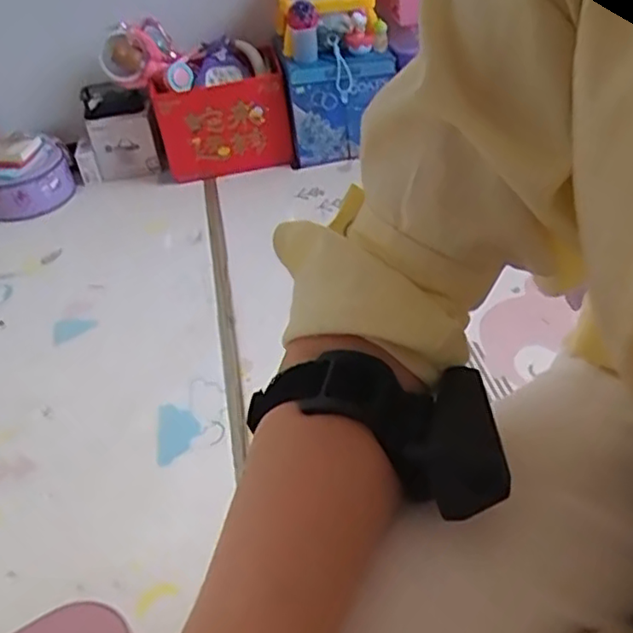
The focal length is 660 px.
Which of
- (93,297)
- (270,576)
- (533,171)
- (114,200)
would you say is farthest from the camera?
(114,200)

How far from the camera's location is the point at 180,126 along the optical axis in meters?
1.274

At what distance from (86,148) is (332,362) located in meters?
1.210

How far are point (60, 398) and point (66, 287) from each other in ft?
0.911

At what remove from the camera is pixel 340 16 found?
1.265 m

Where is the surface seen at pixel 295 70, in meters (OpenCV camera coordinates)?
(-0.040, -0.467, 1.245)

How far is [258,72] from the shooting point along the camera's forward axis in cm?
132.6

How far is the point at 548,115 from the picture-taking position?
24.4 cm

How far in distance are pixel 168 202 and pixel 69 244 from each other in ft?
0.695

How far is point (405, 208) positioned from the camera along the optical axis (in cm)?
28.8

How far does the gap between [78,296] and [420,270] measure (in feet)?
3.315

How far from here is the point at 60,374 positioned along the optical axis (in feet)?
3.405

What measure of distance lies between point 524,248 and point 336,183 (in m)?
1.071

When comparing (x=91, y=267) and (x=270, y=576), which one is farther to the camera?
(x=91, y=267)

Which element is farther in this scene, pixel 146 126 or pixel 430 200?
pixel 146 126

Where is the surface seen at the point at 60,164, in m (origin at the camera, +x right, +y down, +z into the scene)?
(-0.514, -0.305, 1.315)

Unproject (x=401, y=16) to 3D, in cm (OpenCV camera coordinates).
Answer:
(16.9, -59.8, 131.0)

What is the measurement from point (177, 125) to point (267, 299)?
0.423 metres

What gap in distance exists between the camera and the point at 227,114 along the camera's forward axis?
1.291m

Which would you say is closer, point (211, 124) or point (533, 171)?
point (533, 171)

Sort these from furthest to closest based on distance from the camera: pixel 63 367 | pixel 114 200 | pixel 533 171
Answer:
pixel 114 200
pixel 63 367
pixel 533 171

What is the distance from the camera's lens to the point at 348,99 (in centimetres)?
129.6

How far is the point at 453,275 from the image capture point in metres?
0.292
